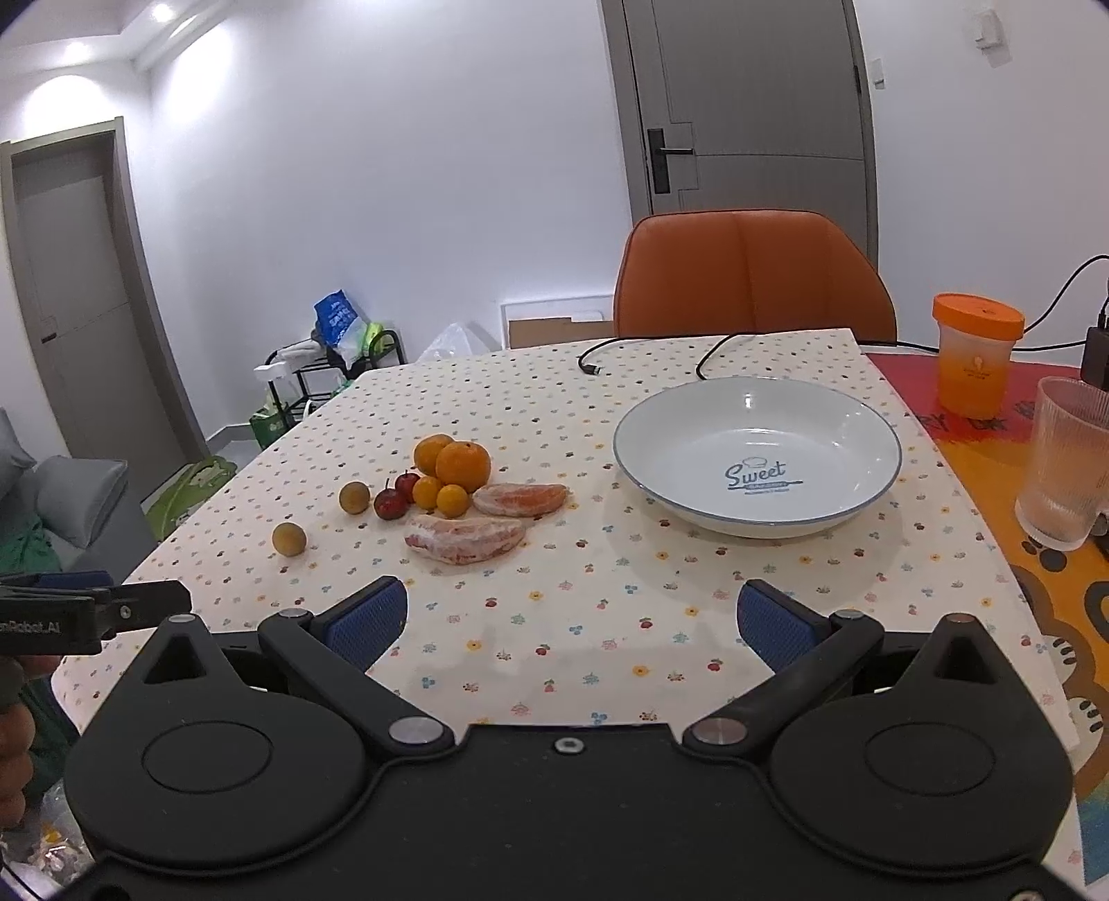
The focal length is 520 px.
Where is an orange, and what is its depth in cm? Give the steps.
Pixel: (464, 464)
Edges: (438, 455), (489, 474)
Span in the image = √((489 - 438)² + (474 - 455)²) = 54 px
Physical span ≈ 4.3 cm
Depth = focal length × physical span / span in the image = 520 × 4.3 / 54 = 41.4 cm
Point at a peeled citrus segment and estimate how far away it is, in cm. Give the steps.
Pixel: (494, 498)
Edges: (472, 500), (565, 501)
Span in the image = √((565 - 472)² + (501 - 500)²) = 93 px
Physical span ≈ 6.9 cm
Depth = focal length × physical span / span in the image = 520 × 6.9 / 93 = 38.6 cm
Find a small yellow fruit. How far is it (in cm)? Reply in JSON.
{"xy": [452, 502], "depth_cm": 37.4}
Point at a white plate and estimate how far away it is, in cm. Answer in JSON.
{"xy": [748, 458], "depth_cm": 38.3}
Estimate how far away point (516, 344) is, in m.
1.923
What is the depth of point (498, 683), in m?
0.243
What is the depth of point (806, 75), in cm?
126.9
